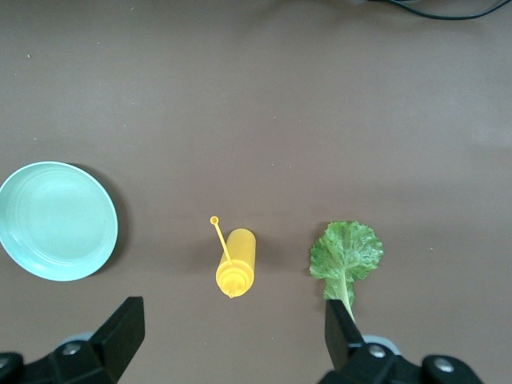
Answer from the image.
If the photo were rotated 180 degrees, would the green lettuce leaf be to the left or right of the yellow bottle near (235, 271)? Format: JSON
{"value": "left"}

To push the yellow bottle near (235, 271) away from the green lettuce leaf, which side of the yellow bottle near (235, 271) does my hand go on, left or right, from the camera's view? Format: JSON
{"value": "right"}

